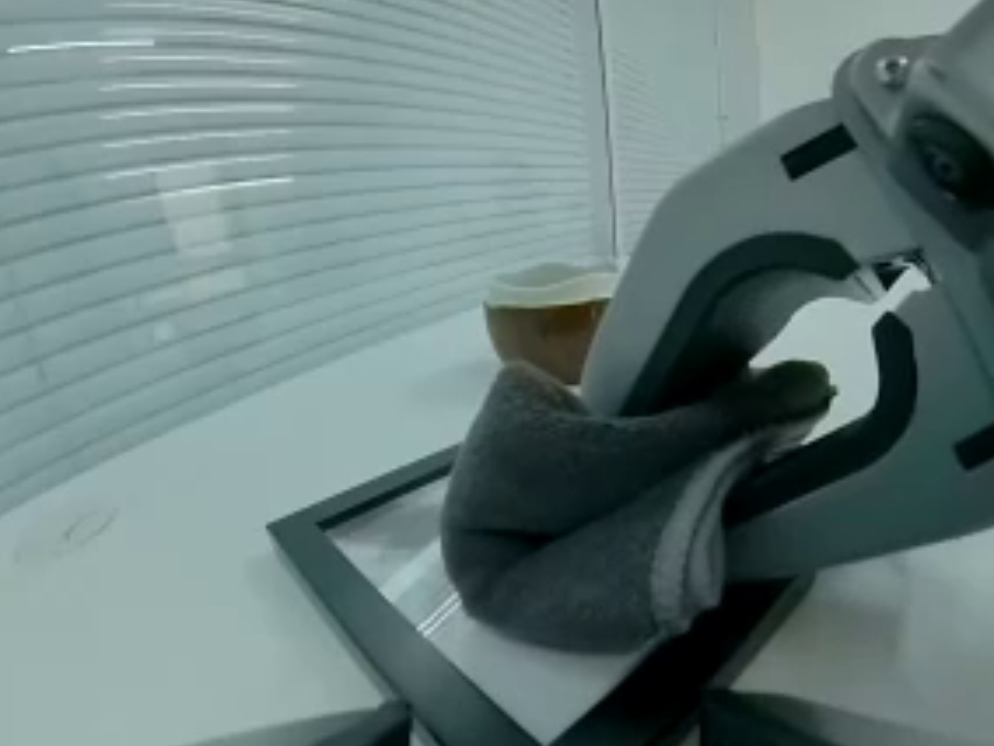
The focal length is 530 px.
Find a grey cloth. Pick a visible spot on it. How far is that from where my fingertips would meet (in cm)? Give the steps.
Where the fingertips would meet: at (581, 679), depth ≈ 11.0 cm
Grey cloth: at (582, 534), depth ≈ 12.1 cm
Ahead = object depth - fingertip depth = 12.1 - 11.0 = 1.1 cm
Right of the fingertips ≈ 0.1 cm
Down from the fingertips ≈ -3.1 cm
Total distance = √(ahead² + right² + down²) = √(1.1² + 0.1² + (-3.1)²) = 3.3 cm
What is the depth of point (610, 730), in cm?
10.2
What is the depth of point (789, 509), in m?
0.113
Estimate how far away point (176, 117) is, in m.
0.292
